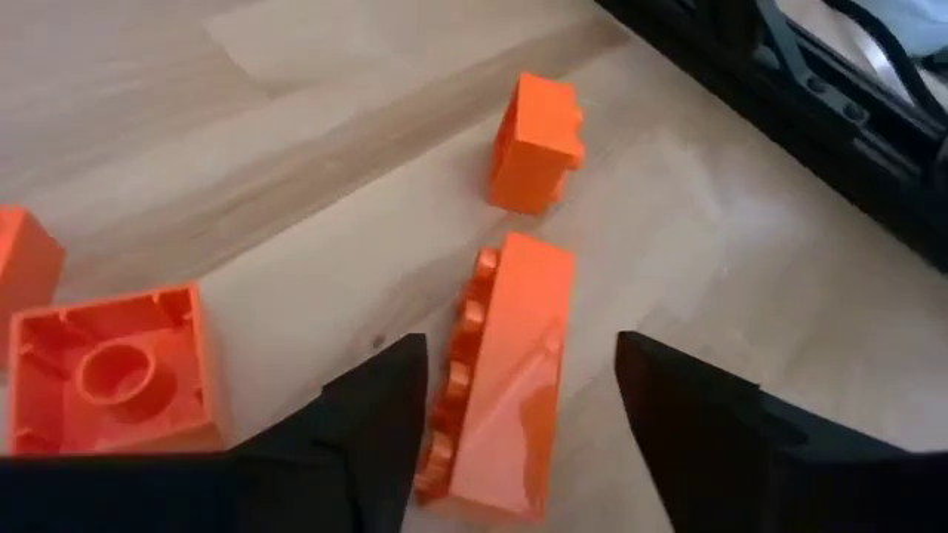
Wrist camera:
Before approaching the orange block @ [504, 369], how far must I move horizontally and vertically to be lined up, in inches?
0.2 in to the left and 0.1 in down should do it.

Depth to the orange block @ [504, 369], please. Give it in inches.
I'd say 4.2 in.

